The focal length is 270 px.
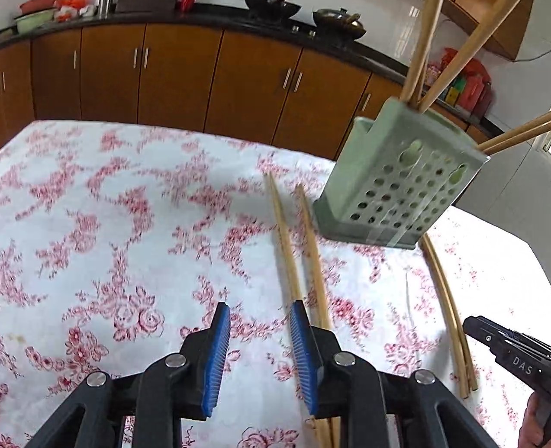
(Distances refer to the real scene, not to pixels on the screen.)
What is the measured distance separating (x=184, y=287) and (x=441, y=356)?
225 millimetres

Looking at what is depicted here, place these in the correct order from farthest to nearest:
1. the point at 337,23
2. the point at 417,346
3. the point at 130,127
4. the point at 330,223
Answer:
the point at 337,23 > the point at 130,127 > the point at 330,223 > the point at 417,346

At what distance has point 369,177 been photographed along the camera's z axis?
0.660 ft

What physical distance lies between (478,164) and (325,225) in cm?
16.7

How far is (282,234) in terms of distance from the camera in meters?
0.231

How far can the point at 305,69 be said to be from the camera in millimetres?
1127

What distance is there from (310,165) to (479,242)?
342mm

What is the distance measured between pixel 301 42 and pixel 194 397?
1327mm

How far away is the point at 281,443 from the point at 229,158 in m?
0.271

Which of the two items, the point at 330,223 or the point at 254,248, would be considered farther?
the point at 330,223

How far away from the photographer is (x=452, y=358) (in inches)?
7.24

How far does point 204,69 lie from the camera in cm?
108.2

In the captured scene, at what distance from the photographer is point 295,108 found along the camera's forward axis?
1274 mm

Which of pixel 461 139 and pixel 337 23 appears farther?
pixel 337 23

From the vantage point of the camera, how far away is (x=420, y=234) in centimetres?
26.8

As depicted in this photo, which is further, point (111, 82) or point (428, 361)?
point (111, 82)

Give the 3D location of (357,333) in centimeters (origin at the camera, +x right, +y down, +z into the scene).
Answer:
(6.2, 8.1, 18.1)

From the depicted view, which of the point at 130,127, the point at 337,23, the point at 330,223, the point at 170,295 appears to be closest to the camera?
the point at 170,295

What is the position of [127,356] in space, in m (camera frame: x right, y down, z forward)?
(-0.084, 0.075, 0.122)

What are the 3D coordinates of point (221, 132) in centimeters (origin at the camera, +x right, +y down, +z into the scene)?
(-28.0, -48.7, 133.9)

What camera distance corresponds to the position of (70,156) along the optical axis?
0.739 ft

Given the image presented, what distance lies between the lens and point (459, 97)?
4.667 feet

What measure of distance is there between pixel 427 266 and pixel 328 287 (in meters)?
0.148
